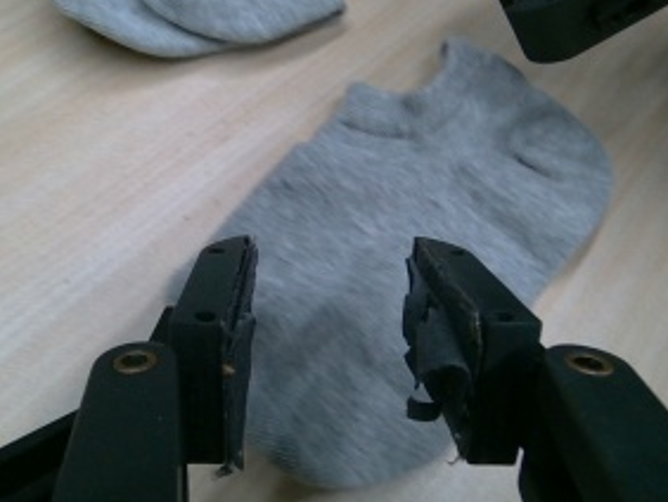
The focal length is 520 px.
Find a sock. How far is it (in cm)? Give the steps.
Pixel: (249, 8)
Edge pixels: (152, 8), (342, 8)
Size in the image = 342 - 152 = 190 px
Actual size ≈ 6.4 cm
Depth = focal length · actual size / size in the image = 520 · 6.4 / 190 = 17.5 cm
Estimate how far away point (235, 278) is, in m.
0.083
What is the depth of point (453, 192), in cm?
15.7
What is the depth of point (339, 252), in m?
0.142
